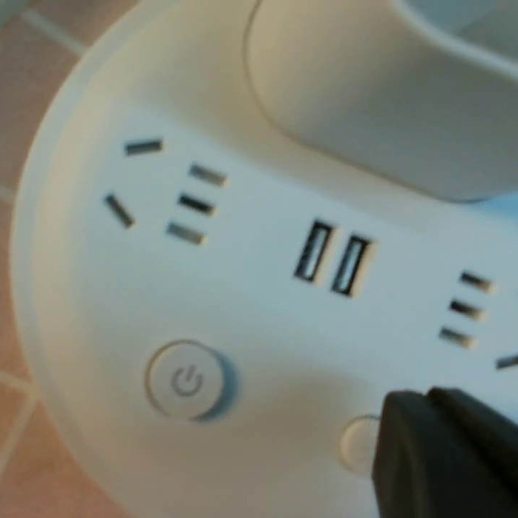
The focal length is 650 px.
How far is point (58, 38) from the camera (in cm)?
15.3
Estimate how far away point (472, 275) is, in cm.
14.0
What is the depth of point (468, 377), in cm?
14.0
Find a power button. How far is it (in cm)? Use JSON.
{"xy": [185, 376], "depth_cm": 12.9}
